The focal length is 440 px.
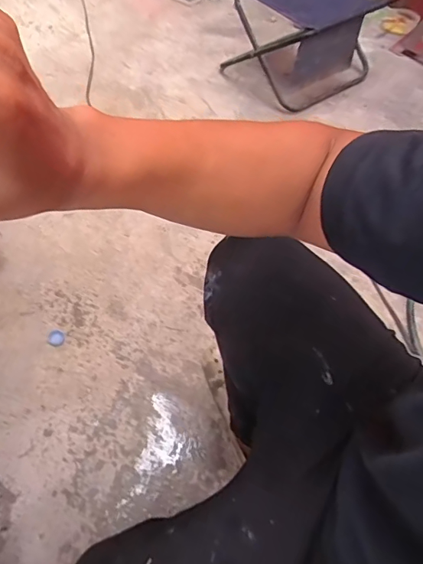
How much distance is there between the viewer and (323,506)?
0.501 m

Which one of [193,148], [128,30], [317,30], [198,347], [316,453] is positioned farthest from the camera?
[128,30]

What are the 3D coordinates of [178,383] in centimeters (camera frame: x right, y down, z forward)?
(-7.5, 19.6, 89.8)

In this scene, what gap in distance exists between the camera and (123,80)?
4.526 ft

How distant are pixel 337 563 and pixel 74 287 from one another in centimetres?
71.6

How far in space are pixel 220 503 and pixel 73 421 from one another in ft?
1.374

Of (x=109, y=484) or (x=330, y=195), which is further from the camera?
(x=109, y=484)

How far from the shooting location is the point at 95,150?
217mm

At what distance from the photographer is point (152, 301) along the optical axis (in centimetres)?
98.0

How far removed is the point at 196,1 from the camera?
1683mm

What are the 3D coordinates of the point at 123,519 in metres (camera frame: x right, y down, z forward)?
(-0.156, 0.392, 0.764)

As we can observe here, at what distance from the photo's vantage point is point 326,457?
20.38 inches

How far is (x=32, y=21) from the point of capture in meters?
1.485

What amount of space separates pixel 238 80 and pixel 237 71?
0.034 metres

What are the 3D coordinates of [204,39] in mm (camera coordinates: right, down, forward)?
(-31, -890, 1543)

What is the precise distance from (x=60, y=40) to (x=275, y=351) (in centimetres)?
145.1

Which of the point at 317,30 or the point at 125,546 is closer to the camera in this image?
the point at 125,546

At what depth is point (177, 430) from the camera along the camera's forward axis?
0.853 metres

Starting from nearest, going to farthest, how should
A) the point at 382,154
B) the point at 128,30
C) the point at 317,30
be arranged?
1. the point at 382,154
2. the point at 317,30
3. the point at 128,30

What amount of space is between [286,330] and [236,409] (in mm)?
240

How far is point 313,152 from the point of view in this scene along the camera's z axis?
0.308 meters

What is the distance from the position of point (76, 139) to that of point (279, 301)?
38.4 cm

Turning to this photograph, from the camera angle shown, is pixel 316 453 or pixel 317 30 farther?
pixel 317 30
